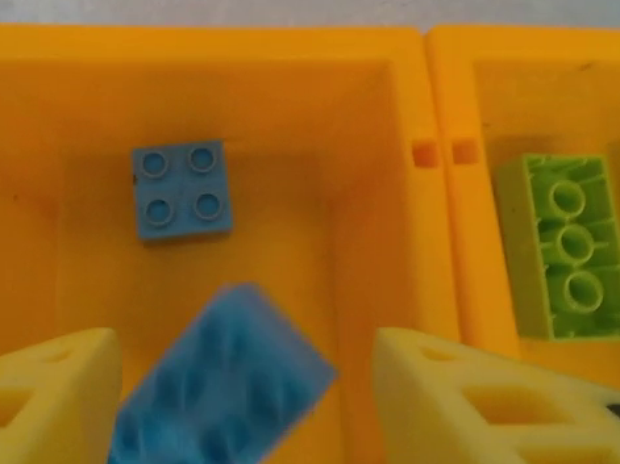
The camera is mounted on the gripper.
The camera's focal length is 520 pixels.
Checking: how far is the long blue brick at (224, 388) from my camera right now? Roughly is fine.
13 cm.
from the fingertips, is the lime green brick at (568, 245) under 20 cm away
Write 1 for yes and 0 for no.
1
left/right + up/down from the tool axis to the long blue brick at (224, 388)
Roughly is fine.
0 cm to the left, then 3 cm down.
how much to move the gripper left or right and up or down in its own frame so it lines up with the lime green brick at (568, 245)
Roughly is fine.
11 cm to the right, then 3 cm down.
